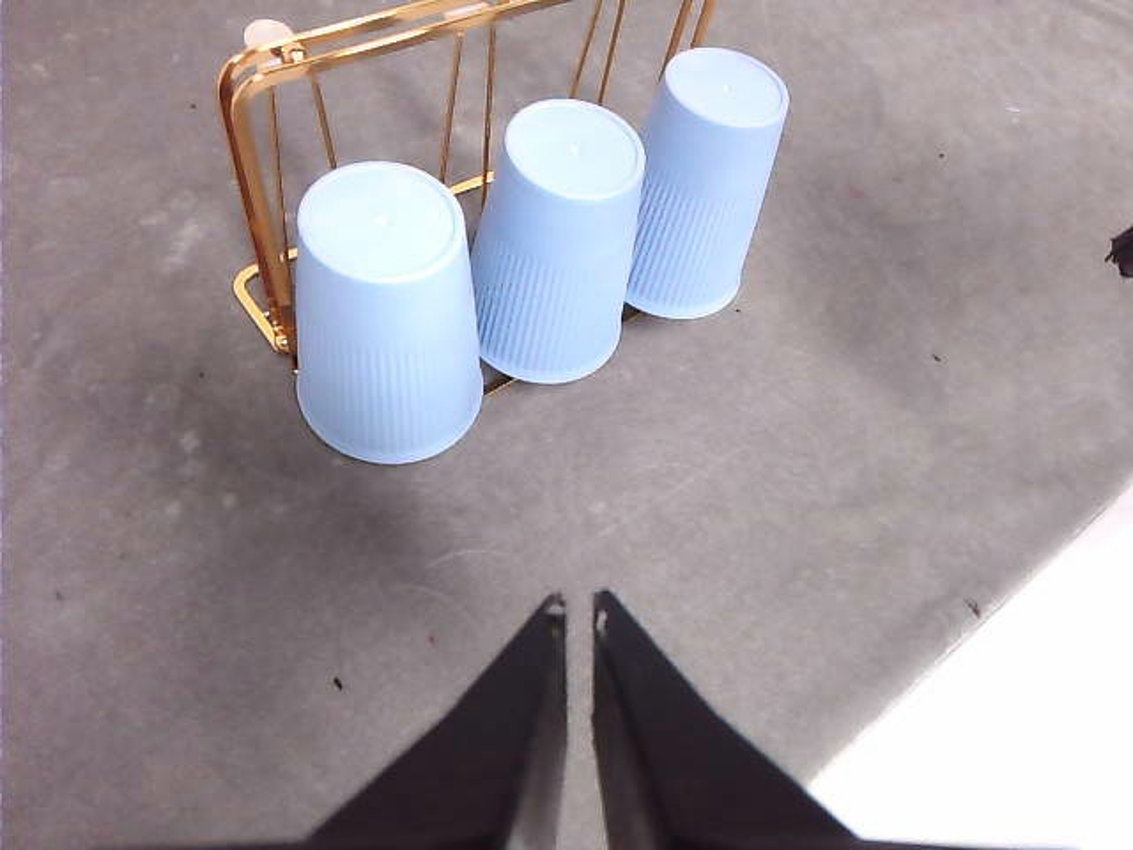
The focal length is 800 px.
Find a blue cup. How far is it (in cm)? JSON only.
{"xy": [714, 124], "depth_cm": 33.7}
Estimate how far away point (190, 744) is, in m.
0.33
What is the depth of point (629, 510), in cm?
41.2
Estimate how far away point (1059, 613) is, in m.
0.43
